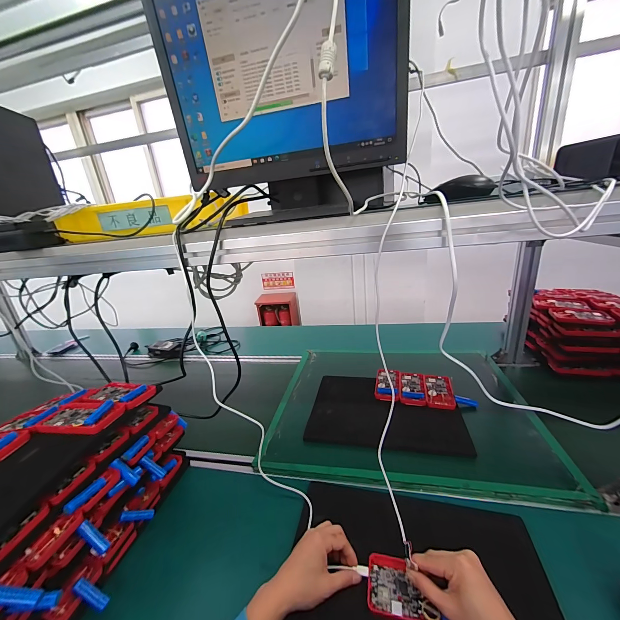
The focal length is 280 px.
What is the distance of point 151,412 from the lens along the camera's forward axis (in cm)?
52.9

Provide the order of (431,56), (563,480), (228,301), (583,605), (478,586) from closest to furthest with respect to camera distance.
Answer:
1. (478,586)
2. (583,605)
3. (563,480)
4. (431,56)
5. (228,301)

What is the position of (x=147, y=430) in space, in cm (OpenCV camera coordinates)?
(-30.1, 22.3, 51.2)

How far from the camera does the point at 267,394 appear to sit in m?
0.947

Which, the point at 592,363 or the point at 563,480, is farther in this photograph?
the point at 592,363

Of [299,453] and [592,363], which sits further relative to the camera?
[592,363]

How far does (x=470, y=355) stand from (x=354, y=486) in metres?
0.614

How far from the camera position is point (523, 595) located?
14.16 inches

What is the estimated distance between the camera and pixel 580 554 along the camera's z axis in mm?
397

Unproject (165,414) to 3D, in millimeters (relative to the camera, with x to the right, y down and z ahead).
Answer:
(-292, 211, 558)

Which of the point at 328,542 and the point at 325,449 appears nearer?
the point at 328,542

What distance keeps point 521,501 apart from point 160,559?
59.3cm

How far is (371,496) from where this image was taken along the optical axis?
48.5 centimetres

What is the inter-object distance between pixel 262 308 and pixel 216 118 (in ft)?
6.965

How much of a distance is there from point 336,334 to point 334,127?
1669 mm

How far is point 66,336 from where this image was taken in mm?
1360

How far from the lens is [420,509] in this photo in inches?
18.08

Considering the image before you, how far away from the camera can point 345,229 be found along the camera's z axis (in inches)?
16.00

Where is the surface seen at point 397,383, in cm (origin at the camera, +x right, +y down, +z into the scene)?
(23.5, 19.8, 74.3)

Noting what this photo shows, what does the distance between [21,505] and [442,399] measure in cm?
75.3

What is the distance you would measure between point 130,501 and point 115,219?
2.022 ft

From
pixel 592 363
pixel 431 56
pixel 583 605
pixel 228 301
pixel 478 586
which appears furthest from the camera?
pixel 228 301

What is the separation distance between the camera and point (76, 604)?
0.367 meters
